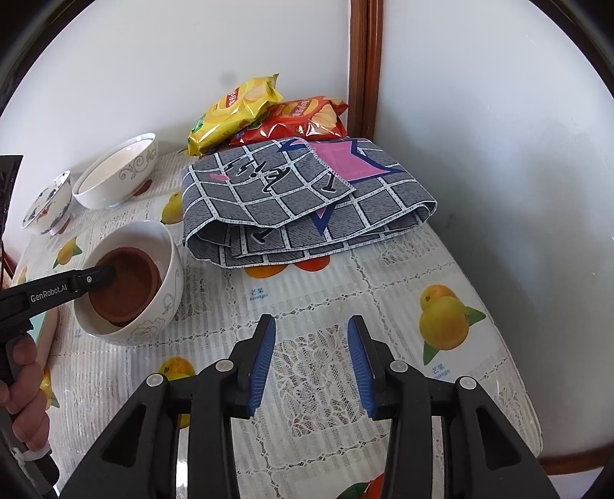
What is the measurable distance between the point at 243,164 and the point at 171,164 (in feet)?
0.736

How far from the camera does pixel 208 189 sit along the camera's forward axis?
0.216m

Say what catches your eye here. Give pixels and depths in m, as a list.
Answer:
- brown saucers [131,288]: 0.165 m

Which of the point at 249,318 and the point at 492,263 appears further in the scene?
the point at 492,263

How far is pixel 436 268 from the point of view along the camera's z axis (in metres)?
0.223

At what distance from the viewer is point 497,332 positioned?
0.573 feet

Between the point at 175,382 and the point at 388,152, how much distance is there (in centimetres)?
54.9

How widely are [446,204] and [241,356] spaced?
41.4 cm

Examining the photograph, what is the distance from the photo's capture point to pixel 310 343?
0.593ft

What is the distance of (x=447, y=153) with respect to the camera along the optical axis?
0.321m

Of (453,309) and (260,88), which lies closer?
(453,309)

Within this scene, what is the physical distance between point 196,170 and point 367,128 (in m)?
0.420

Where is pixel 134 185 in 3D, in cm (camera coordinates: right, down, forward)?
(-29.3, -12.6, 29.2)

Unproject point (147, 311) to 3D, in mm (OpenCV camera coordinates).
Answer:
(-115, 35, 133)

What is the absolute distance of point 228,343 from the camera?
0.180m

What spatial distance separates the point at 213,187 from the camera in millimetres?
226

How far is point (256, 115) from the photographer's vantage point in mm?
302

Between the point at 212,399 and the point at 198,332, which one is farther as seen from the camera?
the point at 198,332
